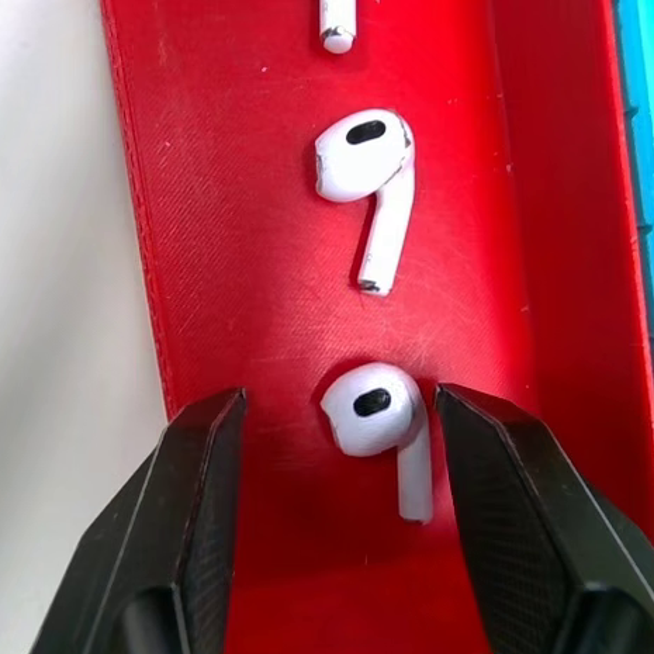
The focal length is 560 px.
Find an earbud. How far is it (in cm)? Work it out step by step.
Position in the image: (374, 408)
Opposite edges: (358, 367), (417, 521)
Size in the image = √((417 − 358)² + (521 − 367)²) = 165 px
Physical size ≈ 3.1 cm
Distance = focal length × physical size / size in the image = 560 × 3.1 / 165 = 10.5 cm
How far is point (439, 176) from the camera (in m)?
0.107
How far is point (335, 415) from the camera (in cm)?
10.3
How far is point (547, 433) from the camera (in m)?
0.073
